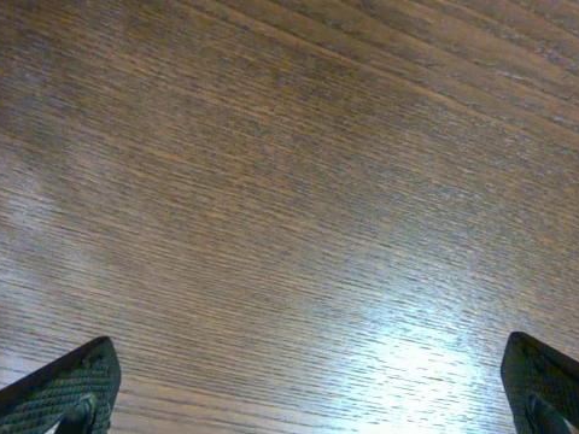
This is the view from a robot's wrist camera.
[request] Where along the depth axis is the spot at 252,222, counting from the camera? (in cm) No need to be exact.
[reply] 14 centimeters
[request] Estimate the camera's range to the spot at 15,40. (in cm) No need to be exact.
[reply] 12 centimeters
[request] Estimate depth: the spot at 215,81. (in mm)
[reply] 123 millimeters
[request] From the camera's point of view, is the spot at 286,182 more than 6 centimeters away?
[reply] Yes
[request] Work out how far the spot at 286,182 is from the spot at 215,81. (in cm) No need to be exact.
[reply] 4 centimeters
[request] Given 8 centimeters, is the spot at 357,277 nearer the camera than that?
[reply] No
